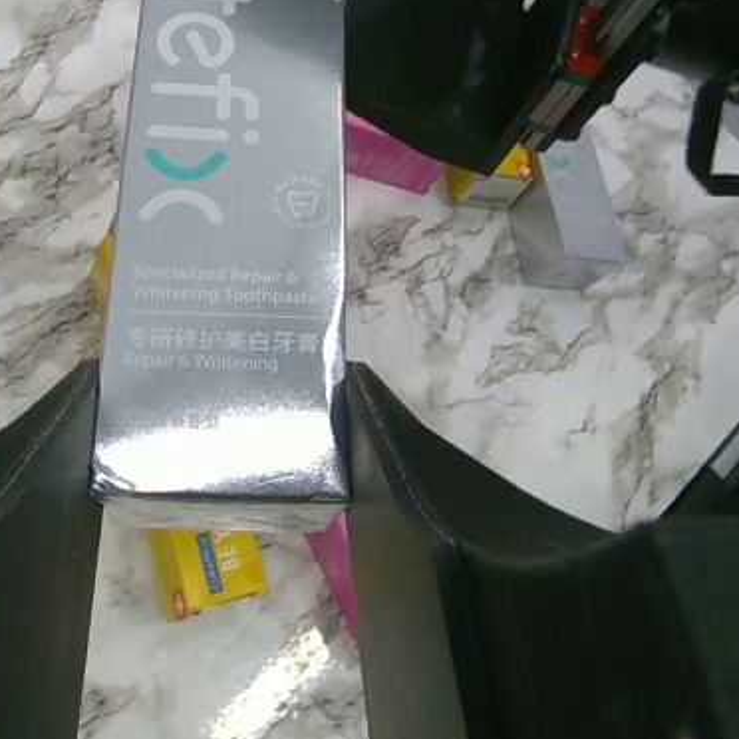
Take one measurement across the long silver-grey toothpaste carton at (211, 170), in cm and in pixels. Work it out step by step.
Real size: about 4.2 cm
Edge pixels: (123, 166), (343, 176)
Size in pixels = sqrt((343 - 123)^2 + (176 - 166)^2) = 220 px
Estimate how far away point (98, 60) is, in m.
0.419
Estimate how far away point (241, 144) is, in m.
0.151
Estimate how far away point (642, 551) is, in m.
0.037
